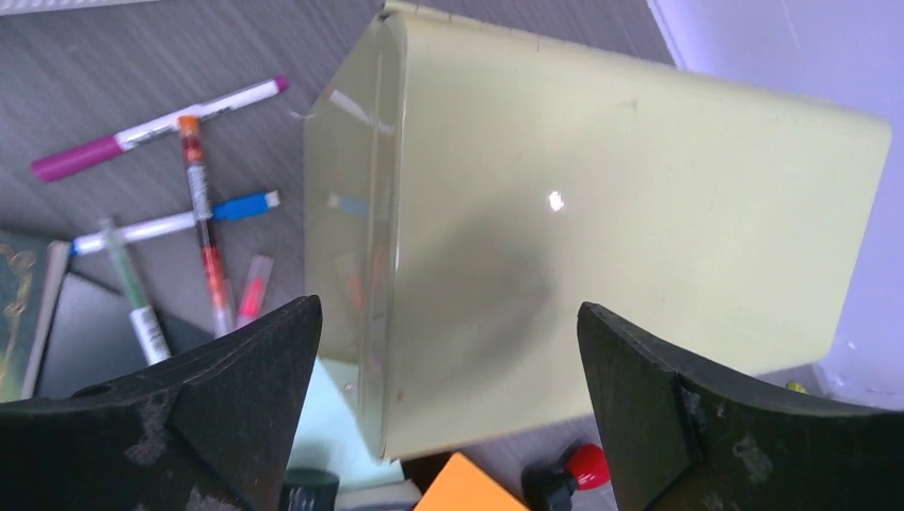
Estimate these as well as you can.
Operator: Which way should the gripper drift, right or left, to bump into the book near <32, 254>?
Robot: left
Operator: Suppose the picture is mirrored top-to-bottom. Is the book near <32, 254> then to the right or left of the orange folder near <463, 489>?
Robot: left
